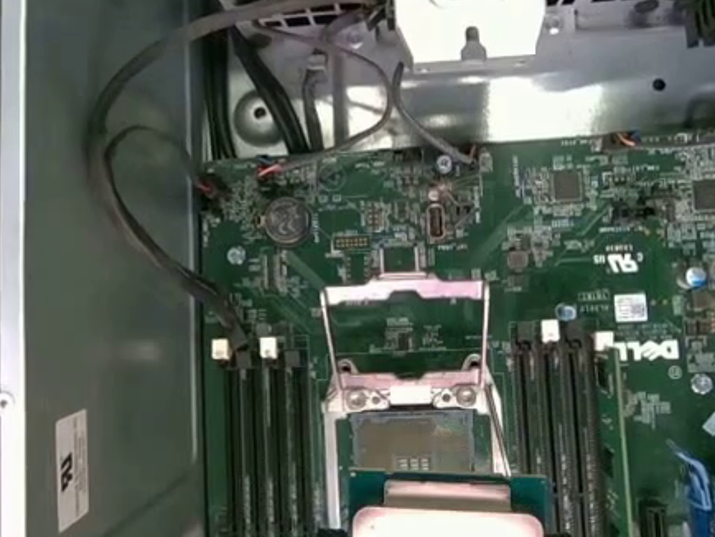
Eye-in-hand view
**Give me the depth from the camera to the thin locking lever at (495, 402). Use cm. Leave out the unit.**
27.7

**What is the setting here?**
Inside an open computer case

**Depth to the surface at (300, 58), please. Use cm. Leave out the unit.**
31.4

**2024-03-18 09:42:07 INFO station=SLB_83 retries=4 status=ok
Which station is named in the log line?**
SLB_83

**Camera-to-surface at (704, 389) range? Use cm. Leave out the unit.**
27.2

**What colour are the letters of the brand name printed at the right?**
White

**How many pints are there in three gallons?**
There are 24 pints in three gallons.

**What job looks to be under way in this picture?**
A processor seems to be being put into or taken out of its socket.

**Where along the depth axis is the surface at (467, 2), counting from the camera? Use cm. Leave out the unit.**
20.7

